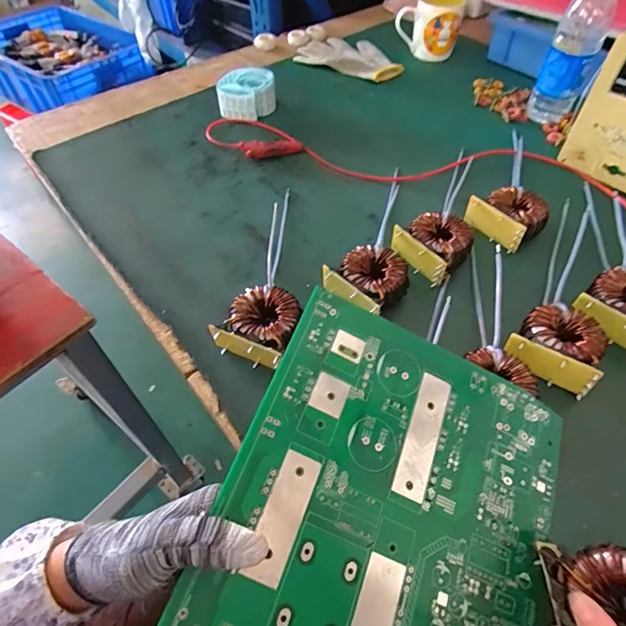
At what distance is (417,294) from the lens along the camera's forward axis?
0.456 meters

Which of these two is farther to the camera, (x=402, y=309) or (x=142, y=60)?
(x=142, y=60)

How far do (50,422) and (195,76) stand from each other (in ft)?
2.915

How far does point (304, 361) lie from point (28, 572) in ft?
0.702

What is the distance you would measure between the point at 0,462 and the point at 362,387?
109.5cm

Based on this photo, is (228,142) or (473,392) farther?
(228,142)

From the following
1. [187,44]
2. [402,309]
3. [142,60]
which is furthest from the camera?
[142,60]

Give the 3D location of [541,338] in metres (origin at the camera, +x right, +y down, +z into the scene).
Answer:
(0.208, 0.023, 0.383)

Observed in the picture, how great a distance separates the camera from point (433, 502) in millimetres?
285

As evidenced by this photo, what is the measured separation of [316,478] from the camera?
10.69 inches

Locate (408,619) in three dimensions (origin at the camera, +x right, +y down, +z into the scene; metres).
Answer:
(0.058, 0.187, 0.255)

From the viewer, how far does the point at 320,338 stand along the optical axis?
1.014 feet

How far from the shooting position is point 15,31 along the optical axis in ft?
5.075

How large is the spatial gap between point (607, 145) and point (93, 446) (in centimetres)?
124.0

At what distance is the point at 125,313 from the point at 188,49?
91.0 cm

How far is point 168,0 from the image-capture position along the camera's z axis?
4.410 ft

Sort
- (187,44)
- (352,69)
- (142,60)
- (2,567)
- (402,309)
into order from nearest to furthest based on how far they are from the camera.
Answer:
(2,567)
(402,309)
(352,69)
(187,44)
(142,60)

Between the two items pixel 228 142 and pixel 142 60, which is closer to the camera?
pixel 228 142

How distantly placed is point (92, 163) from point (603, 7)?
2.458 ft

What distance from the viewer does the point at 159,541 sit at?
9.00 inches

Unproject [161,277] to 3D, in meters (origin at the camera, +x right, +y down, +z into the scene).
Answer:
(-0.172, -0.040, 0.476)

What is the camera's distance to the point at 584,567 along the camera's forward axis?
26.5 centimetres

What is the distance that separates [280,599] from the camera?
24.2 cm
